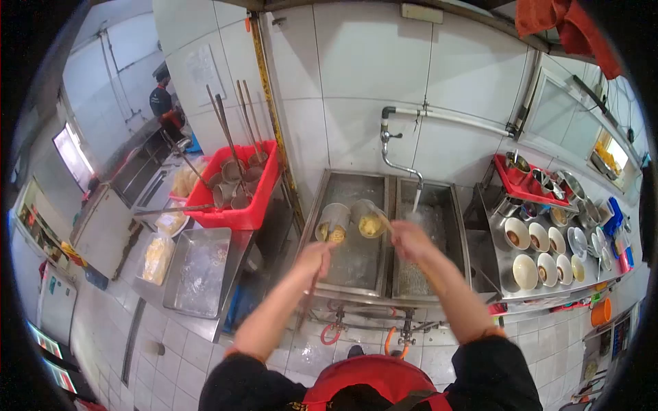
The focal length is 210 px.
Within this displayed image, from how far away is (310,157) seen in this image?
1.01 m

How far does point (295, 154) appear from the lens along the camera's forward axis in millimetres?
1005

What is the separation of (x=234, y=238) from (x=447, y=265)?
0.69 meters

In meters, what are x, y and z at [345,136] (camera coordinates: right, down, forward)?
(0.053, -0.339, 0.882)

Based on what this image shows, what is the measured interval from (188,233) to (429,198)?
1.14 metres

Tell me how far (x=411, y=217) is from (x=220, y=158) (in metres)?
0.96

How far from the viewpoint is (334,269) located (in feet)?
2.56

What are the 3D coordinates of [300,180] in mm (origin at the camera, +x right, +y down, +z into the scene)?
(-185, -183, 1141)

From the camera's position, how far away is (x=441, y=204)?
92.2 cm

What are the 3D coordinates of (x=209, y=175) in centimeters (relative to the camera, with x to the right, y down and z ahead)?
(-58.7, -17.7, 85.7)

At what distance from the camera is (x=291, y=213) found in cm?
119.9

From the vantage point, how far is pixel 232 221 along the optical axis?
70.9 centimetres

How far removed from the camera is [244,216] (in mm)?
725

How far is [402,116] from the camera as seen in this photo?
28.45 inches

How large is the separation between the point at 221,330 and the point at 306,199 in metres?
0.84

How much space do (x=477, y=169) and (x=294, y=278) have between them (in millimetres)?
957

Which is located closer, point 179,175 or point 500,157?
point 500,157

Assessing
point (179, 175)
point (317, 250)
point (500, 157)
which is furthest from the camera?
point (179, 175)

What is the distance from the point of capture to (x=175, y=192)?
0.89m

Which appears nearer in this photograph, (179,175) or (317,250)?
(317,250)

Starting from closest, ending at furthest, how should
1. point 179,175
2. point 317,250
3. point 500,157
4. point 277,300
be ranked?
point 277,300
point 317,250
point 500,157
point 179,175

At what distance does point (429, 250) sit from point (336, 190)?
66.3 cm
